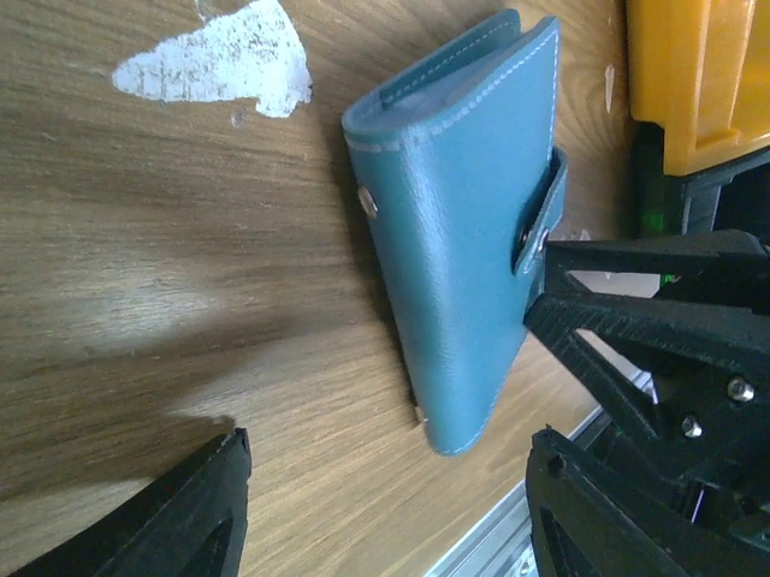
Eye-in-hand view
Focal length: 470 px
**How long is a straight line from the fingertips to the card holder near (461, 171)? (Unit: inches) Number only.**
2.4

